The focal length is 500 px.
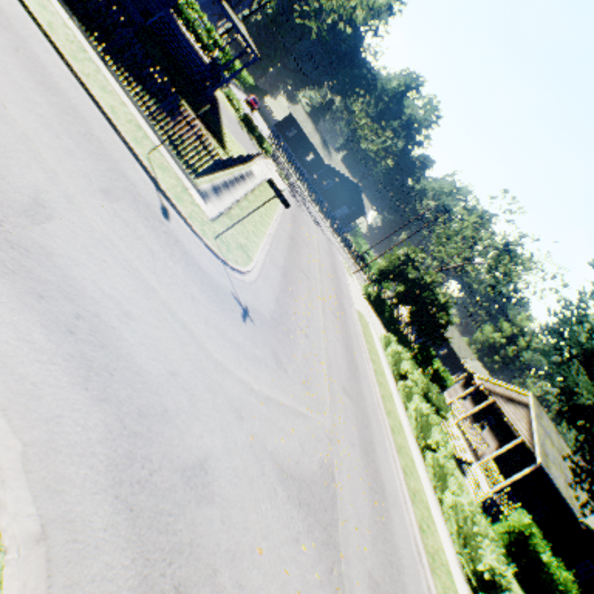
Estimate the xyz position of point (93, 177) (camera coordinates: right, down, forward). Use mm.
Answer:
(-4104, -2447, 9665)

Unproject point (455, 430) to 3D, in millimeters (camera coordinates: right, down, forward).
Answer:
(11479, 9385, 37940)

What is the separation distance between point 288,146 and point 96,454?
7530cm

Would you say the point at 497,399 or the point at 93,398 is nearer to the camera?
the point at 93,398

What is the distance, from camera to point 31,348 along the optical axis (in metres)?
5.76

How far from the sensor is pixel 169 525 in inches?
249

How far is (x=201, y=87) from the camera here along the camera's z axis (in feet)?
101

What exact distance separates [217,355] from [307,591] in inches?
166

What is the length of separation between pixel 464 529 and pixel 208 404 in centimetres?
1395

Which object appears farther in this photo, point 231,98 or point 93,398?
point 231,98

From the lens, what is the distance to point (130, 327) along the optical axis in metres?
7.88

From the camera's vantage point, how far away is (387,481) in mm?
16484

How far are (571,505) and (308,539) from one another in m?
28.0

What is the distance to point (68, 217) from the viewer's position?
8008 mm

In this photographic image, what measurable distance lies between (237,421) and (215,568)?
2.95 meters

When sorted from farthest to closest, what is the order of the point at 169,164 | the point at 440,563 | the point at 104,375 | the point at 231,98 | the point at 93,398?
the point at 231,98 > the point at 440,563 > the point at 169,164 > the point at 104,375 > the point at 93,398

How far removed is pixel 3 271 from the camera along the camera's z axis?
6.03 m

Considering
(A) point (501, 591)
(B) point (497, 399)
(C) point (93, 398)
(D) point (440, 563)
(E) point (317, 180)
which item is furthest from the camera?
(E) point (317, 180)

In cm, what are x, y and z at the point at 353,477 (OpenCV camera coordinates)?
(144, 453, 1365)

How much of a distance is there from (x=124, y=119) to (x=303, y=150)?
218 ft

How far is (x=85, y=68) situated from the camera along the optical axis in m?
12.7

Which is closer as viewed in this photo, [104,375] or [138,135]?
[104,375]

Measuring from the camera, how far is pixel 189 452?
7499 mm
